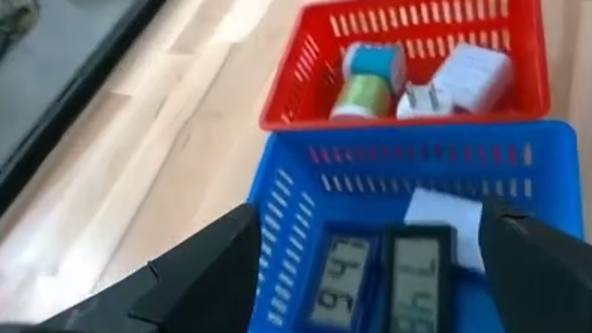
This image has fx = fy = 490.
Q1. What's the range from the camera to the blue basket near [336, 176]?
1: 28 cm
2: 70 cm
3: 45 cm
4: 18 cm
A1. 1

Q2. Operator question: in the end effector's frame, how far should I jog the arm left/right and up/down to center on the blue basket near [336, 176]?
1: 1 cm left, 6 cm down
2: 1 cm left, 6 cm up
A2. 1

